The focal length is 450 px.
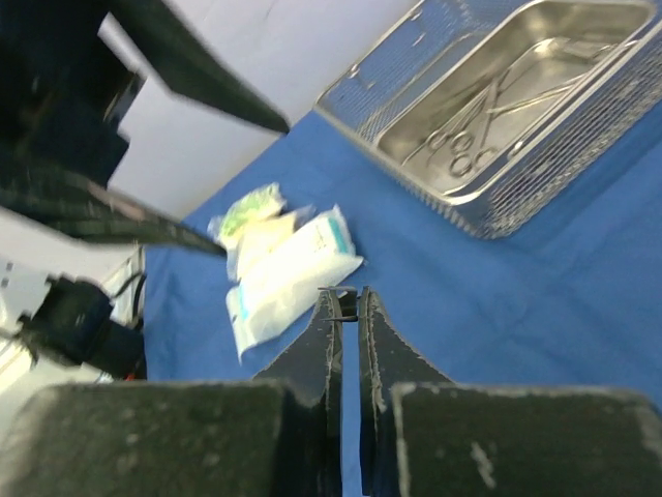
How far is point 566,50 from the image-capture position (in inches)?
17.06

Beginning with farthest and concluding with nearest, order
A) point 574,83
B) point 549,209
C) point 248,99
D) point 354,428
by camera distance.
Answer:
1. point 574,83
2. point 549,209
3. point 248,99
4. point 354,428

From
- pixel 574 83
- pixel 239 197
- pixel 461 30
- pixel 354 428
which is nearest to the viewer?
pixel 354 428

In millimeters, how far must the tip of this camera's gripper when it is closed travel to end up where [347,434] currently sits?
76

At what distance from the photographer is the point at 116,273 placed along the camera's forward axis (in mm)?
842

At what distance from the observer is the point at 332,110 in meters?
0.59

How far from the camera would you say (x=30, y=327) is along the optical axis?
47.7 cm

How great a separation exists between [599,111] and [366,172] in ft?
0.88

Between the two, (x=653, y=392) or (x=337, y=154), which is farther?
(x=337, y=154)

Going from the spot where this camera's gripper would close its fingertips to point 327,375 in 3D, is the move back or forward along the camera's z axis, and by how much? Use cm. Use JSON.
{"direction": "back", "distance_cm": 7.1}

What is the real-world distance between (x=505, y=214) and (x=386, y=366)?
0.28 m

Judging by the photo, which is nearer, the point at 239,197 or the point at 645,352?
the point at 645,352

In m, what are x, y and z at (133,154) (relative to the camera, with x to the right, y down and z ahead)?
(-0.331, -0.158, 0.773)

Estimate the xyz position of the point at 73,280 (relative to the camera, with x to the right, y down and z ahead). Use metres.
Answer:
(-0.288, 0.036, 0.519)

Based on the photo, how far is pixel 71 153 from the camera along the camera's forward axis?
0.697 ft

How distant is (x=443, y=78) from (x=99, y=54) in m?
0.35

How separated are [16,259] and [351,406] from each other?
903 mm

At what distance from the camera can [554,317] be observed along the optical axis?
0.29 m

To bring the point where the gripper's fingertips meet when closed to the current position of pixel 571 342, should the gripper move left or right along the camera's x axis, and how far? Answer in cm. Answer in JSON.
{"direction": "right", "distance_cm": 14.6}

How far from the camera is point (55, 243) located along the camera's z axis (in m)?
0.80

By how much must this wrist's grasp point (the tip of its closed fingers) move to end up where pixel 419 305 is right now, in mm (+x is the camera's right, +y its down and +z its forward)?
(66, 30, 218)

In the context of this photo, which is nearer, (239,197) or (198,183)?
(239,197)

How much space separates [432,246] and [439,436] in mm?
375

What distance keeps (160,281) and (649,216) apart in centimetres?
62.4

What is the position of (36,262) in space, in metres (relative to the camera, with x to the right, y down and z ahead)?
(-0.513, 0.025, 0.808)

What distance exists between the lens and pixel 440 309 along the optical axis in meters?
0.35

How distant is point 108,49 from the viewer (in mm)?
227
